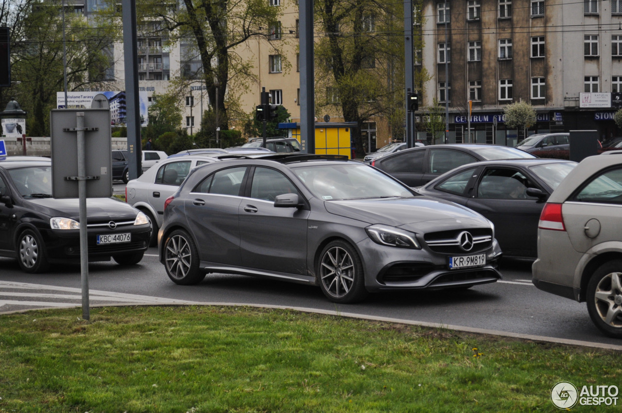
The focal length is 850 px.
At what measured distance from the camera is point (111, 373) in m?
5.73

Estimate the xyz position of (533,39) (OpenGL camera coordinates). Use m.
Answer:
(17.82, 13.39, -67.94)

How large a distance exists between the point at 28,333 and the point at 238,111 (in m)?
43.9

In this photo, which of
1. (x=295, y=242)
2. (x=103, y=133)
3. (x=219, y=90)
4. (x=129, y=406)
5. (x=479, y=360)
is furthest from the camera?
(x=219, y=90)

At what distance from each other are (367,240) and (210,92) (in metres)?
43.2

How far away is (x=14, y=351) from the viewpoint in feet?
21.1

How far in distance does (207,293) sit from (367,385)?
207 inches

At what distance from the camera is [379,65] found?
5925cm

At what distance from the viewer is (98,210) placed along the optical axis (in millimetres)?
12781

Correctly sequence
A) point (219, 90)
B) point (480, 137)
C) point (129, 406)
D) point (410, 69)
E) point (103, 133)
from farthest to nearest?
point (480, 137) → point (219, 90) → point (410, 69) → point (103, 133) → point (129, 406)

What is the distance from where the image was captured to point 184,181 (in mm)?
11328

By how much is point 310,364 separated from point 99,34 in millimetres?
69807

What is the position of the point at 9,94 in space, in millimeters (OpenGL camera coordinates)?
(-23967, 8903, -67500)

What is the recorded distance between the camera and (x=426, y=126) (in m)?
66.4

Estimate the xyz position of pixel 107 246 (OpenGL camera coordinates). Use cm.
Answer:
(-301, -59, -1255)

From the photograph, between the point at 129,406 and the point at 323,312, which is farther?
the point at 323,312

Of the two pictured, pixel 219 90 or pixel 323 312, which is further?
pixel 219 90

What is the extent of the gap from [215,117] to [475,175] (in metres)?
42.4

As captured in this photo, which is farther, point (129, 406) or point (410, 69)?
point (410, 69)

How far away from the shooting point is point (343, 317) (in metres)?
7.73

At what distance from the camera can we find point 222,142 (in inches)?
1975

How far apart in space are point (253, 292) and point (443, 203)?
2.50 m

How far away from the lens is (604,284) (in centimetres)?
693
